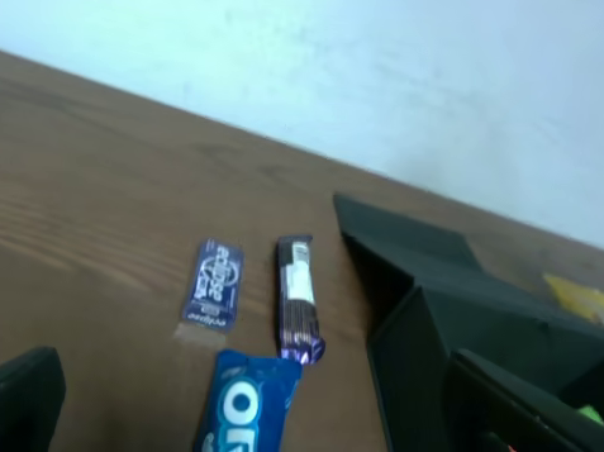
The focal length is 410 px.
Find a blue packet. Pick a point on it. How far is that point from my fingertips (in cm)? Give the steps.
Where the fingertips would meet: at (245, 370), depth ≈ 9.5 cm
Blue packet: at (255, 381), depth ≈ 24.8 cm
Forward = object depth − fingertip depth = 24.8 − 9.5 = 15.3 cm
Right of the fingertips ≈ 0.5 cm
Down from the fingertips ≈ 6.1 cm
Straight-line distance = √(forward² + right² + down²) = √(15.3² + 0.5² + 6.1²) = 16.5 cm
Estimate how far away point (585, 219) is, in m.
0.737
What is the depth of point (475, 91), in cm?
61.2
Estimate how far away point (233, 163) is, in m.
0.522
